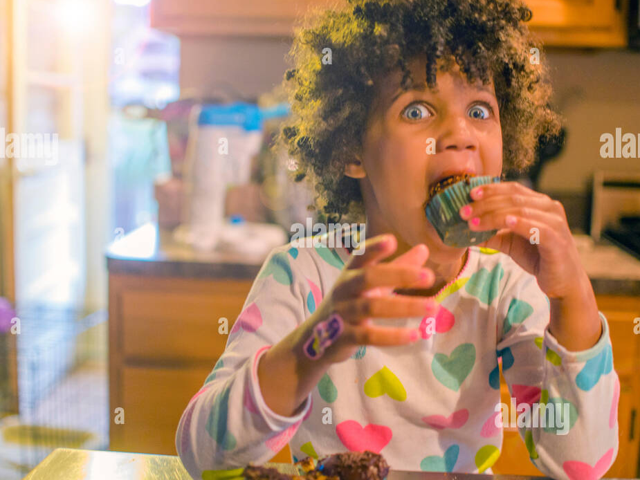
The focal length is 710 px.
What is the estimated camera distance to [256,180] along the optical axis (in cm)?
193

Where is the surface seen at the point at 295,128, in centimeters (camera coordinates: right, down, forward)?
(-3, -16, 101)

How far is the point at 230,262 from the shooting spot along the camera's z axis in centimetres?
157

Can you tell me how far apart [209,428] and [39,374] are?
2.37m

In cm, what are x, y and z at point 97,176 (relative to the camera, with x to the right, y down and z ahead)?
(-101, -29, 325)

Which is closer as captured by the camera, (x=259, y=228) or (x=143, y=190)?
(x=259, y=228)

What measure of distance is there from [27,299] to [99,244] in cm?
61

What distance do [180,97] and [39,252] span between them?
1.18m

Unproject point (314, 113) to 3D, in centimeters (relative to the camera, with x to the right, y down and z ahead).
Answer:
(-1, -16, 90)

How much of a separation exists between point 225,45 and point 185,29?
29 centimetres

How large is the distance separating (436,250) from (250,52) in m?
1.52

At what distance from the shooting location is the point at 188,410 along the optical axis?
26.5 inches

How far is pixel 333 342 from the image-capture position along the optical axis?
508 millimetres

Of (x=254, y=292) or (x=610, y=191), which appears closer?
(x=254, y=292)

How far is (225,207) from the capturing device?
1.92 meters

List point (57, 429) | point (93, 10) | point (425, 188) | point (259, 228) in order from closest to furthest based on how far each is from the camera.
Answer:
point (425, 188) → point (259, 228) → point (57, 429) → point (93, 10)

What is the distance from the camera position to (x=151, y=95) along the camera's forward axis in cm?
328

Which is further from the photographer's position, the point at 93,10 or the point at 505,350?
the point at 93,10

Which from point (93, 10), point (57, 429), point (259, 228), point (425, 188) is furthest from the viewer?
point (93, 10)

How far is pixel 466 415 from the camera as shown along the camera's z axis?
2.62 feet

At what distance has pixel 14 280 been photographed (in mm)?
2560

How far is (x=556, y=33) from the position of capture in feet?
5.96

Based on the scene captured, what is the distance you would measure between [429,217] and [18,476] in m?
1.88
